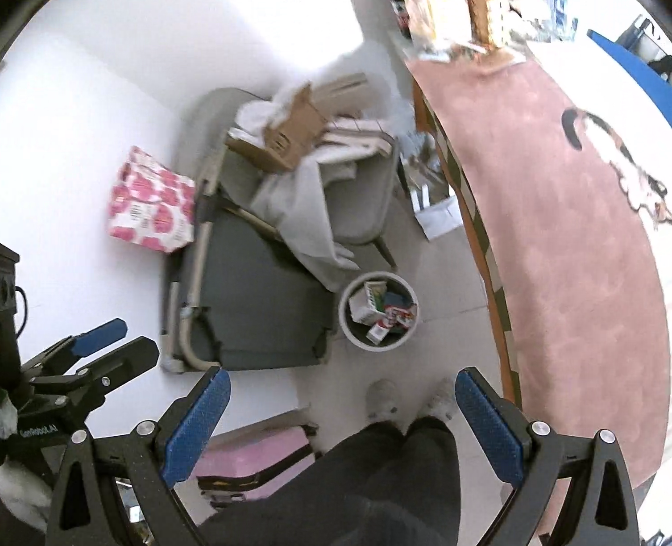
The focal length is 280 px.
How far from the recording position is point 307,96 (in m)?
0.62

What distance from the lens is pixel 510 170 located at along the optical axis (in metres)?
0.35

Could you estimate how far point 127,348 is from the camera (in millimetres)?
113

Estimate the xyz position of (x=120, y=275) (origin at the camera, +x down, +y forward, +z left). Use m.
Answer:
(-0.002, 0.476, 0.478)

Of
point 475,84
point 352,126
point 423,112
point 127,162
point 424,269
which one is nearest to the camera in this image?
point 475,84

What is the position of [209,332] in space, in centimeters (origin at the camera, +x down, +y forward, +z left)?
(13.6, 59.5, 29.8)

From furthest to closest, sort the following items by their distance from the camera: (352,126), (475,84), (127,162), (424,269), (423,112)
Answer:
(424,269) > (352,126) > (423,112) > (127,162) > (475,84)

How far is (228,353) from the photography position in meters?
0.63

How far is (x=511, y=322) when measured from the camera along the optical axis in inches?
12.58

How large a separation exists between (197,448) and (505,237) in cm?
40.0

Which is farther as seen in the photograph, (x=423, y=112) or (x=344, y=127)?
(x=344, y=127)

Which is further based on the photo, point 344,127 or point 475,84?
point 344,127

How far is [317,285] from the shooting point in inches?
41.37

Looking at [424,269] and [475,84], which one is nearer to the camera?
[475,84]

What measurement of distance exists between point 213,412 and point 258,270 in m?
0.68

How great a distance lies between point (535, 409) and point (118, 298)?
0.78 metres

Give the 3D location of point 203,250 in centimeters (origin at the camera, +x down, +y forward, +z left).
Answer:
(-5.1, 55.5, 28.9)

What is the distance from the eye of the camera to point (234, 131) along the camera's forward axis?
0.59 metres

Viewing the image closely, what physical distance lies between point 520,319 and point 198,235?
0.63m

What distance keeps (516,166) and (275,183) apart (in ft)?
2.05

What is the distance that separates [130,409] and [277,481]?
0.56 m

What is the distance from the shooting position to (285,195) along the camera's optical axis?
731 millimetres

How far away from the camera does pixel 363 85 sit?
2.489 feet
